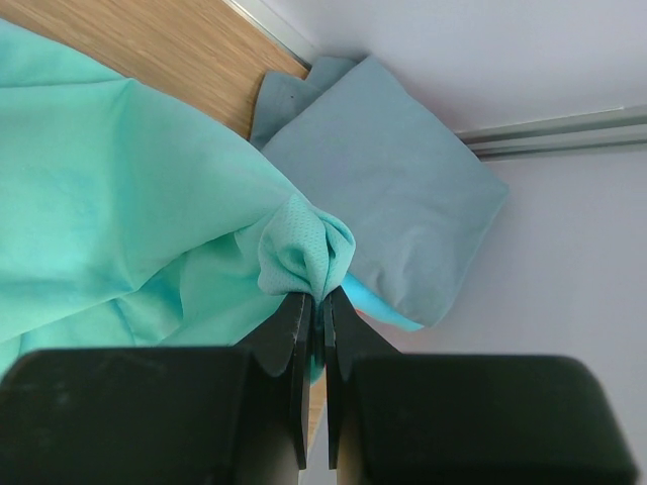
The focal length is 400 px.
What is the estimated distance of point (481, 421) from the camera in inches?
1.22

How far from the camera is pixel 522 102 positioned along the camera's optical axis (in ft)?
1.365

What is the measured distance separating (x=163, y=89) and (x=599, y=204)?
0.420 metres

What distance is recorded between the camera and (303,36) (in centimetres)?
43.5

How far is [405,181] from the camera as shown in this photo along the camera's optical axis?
0.381m

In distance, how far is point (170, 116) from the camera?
273 mm

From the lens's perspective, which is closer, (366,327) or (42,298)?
(366,327)

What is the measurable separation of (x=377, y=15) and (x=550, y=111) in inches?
8.18

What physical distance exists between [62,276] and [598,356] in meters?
0.446

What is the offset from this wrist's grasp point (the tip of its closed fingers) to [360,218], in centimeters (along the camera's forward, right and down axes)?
(20.2, 3.4, -3.9)

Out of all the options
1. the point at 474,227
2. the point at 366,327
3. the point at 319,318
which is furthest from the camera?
the point at 474,227

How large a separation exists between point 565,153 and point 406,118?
179 mm

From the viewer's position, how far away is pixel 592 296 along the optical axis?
1.172 ft

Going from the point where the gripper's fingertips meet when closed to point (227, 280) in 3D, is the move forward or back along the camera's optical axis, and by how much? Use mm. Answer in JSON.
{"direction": "forward", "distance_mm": 41}

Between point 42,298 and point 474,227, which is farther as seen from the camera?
point 474,227

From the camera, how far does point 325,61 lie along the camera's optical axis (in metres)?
0.422

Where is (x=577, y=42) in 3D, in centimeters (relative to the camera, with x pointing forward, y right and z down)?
(32.3, 20.9, -16.5)

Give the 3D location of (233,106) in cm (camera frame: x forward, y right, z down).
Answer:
(38.0, -8.9, -13.1)

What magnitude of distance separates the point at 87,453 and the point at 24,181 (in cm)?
33.0

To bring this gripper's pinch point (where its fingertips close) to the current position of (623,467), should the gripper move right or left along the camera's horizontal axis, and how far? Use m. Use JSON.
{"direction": "right", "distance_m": 0.025}

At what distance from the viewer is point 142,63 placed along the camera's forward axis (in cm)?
32.8

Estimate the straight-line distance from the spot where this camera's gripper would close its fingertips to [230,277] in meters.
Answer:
0.058

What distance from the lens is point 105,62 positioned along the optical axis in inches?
12.30

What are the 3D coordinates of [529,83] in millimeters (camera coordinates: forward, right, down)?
(387, 201, -157)

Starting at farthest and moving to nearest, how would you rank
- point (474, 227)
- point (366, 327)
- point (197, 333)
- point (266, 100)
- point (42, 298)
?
point (474, 227) > point (266, 100) > point (42, 298) > point (197, 333) > point (366, 327)

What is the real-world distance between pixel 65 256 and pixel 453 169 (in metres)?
0.364

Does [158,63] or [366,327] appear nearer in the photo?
[366,327]
